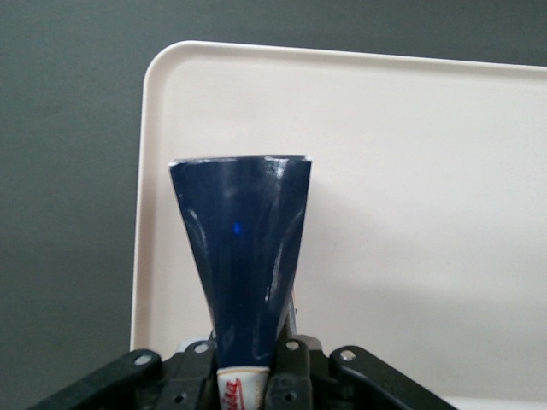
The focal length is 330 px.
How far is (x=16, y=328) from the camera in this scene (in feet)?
0.784

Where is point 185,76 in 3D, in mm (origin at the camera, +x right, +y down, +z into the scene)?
(-65, -96, 237)

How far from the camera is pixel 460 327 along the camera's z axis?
9.88 inches

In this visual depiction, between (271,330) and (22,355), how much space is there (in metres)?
0.237

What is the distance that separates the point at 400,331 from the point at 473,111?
0.174 m

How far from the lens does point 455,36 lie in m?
0.241

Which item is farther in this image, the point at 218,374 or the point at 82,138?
the point at 82,138

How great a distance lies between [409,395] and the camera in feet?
0.292

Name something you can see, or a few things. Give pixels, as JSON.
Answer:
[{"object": "tray floor", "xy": [410, 214]}]

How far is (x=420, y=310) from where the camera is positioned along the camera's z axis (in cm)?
24.9

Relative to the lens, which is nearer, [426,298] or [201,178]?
[201,178]

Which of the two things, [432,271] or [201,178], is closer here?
[201,178]

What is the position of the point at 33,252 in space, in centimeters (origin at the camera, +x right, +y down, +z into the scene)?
(-17.5, 3.1, 23.8)

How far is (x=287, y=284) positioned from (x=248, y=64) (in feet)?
0.608

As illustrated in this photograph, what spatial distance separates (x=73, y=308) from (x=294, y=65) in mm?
240

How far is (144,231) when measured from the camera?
235mm

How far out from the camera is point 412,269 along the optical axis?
24.8cm

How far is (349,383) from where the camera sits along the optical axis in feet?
0.329
